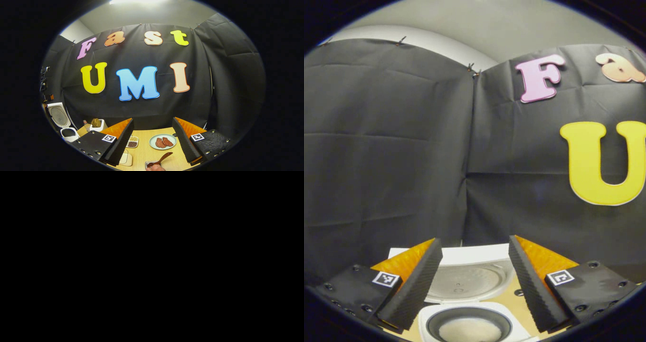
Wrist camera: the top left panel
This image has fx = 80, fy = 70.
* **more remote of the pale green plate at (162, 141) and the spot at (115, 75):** The spot at (115, 75).
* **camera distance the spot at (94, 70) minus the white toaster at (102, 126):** 14.9 centimetres.
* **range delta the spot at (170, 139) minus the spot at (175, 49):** -21.9 centimetres.
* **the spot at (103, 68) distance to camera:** 59.8 centimetres.
